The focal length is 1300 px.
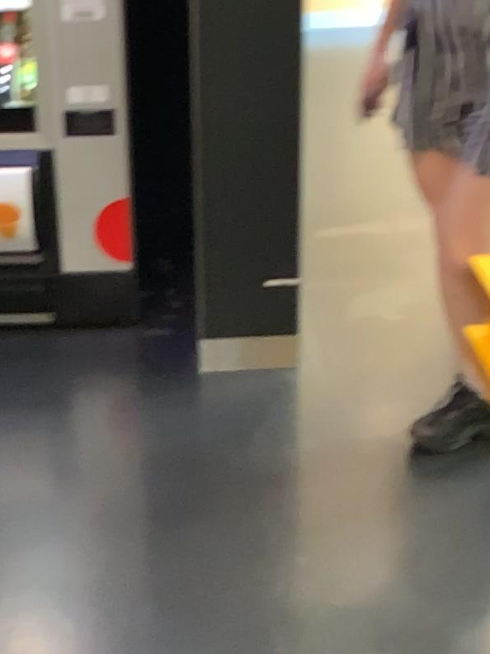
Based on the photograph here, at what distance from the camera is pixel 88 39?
312cm

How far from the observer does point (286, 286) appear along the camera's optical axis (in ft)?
10.7

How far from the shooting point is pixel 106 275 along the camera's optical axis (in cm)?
346

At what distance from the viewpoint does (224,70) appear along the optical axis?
2877mm

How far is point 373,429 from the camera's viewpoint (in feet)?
9.71

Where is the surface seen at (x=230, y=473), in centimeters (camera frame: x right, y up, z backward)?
(-3, -31, -280)

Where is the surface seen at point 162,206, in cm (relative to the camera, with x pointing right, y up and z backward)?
(-25, 36, -388)

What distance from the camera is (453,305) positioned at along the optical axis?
293cm

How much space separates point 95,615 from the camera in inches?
93.4

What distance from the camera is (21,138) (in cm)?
323

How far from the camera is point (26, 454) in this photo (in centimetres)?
287
